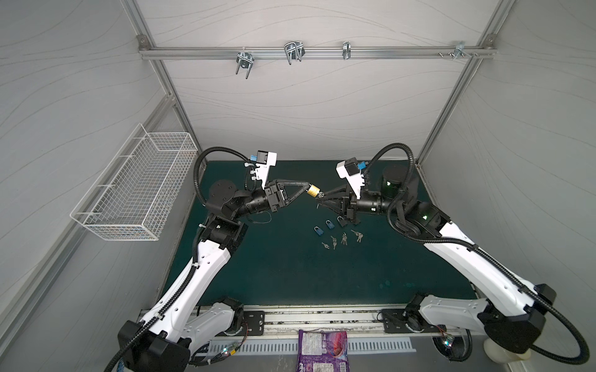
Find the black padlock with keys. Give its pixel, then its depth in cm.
(343, 223), 100.0 cm
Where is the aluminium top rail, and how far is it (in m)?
(145, 51), 0.782 m
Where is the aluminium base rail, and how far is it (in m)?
(283, 320), 0.766 m
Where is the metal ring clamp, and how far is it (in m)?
(345, 51), 0.798 m
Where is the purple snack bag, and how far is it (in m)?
(316, 349), 0.688 m
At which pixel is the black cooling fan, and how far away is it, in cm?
(453, 347), 73.5 cm
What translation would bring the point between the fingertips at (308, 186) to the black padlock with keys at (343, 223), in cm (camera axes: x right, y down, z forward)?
16.3, 16.9, 43.0
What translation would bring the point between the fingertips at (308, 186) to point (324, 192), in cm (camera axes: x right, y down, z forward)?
4.2, 1.5, 1.0
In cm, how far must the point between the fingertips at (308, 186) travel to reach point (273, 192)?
9.6
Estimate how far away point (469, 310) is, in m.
0.511
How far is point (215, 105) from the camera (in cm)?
101.0
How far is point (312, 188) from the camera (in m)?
0.571
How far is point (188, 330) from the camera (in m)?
0.487
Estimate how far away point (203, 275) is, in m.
0.452
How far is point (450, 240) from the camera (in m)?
0.448
